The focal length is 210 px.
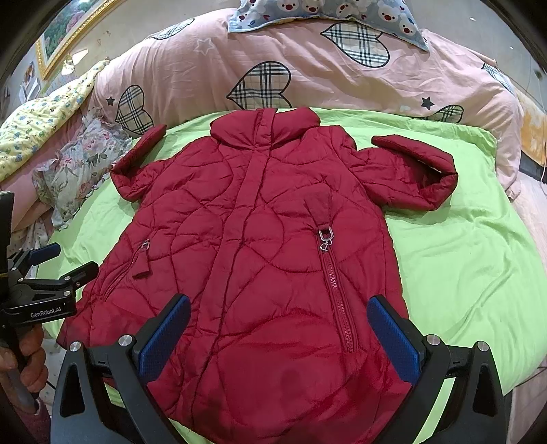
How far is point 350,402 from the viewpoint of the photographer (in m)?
0.12

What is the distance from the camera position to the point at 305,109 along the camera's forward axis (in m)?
0.43

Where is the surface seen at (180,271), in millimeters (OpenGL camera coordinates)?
(-143, -58, -285)

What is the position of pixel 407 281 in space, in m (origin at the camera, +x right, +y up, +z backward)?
(0.173, -0.066, -0.237)

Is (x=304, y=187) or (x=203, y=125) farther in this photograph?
(x=203, y=125)

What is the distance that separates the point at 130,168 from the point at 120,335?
0.46m

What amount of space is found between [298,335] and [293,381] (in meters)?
0.05

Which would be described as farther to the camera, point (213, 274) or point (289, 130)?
point (289, 130)

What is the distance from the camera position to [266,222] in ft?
1.04

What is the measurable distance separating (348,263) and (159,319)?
0.674ft

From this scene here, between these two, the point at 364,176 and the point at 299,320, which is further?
the point at 364,176

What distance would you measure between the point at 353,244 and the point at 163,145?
0.60 metres

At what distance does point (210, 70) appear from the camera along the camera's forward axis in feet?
1.42

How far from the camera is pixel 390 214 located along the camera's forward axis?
31.1cm

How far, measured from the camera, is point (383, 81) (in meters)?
0.41

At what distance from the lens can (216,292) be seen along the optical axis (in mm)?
259

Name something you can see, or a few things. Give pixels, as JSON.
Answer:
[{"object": "green sheet", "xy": [461, 266]}, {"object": "blue bear-print pillow", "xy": [328, 13]}]

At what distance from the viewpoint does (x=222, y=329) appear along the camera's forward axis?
0.23 metres
